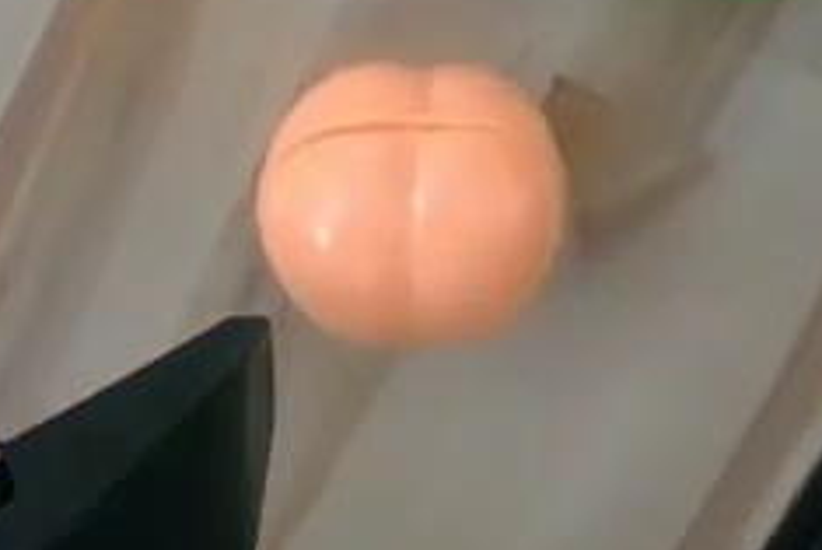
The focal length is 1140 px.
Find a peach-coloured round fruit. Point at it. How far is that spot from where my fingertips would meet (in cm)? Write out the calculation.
Where the fingertips would meet: pixel (577, 368), depth ~ 11.0 cm
Peach-coloured round fruit: pixel (411, 176), depth ~ 19.1 cm
Ahead = object depth - fingertip depth = 19.1 - 11.0 = 8.1 cm
Right of the fingertips ~ -2.0 cm
Down from the fingertips ~ -1.8 cm
Distance = sqrt(ahead**2 + right**2 + down**2) = sqrt(8.1**2 + (-2.0)**2 + (-1.8)**2) = 8.5 cm
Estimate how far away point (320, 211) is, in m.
0.19
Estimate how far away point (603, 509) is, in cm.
26.5
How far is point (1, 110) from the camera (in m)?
0.22
